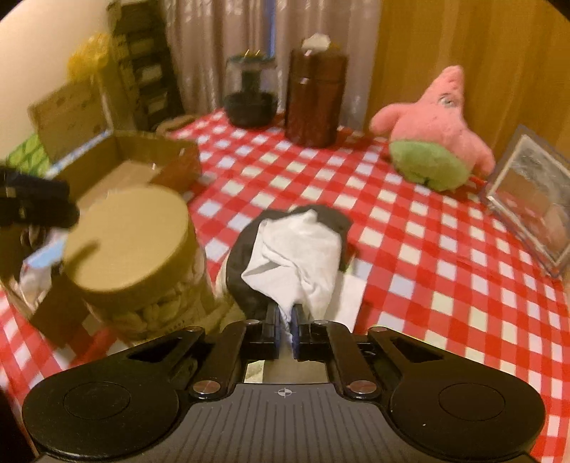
Q: What's the front-to-back distance from the spot at (437, 296) to the spot at (226, 99), relative to the camera (centimetres)? Just the number.
A: 26.4
Q: What is the distance between the spot at (439, 134) and the spot at (371, 38), measured point to point (centimetres)? Just the number.
A: 107.7
Q: Say the depth of the spot at (249, 78). I need it in centimetres. Just the number.
A: 48.4
